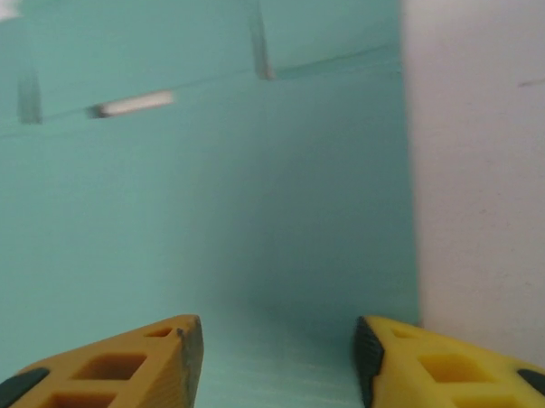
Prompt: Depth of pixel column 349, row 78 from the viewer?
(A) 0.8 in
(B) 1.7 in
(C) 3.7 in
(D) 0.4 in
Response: (C) 3.7 in

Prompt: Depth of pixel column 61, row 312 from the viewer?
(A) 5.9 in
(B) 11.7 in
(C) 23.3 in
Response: (A) 5.9 in

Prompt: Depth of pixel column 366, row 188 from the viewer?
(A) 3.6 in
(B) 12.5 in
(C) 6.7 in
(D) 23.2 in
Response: (A) 3.6 in

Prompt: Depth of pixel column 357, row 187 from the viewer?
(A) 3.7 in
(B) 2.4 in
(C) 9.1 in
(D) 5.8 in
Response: (A) 3.7 in

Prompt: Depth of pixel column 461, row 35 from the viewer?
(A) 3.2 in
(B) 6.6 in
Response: (A) 3.2 in

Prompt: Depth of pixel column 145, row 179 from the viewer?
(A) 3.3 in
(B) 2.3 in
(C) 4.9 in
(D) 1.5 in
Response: (C) 4.9 in

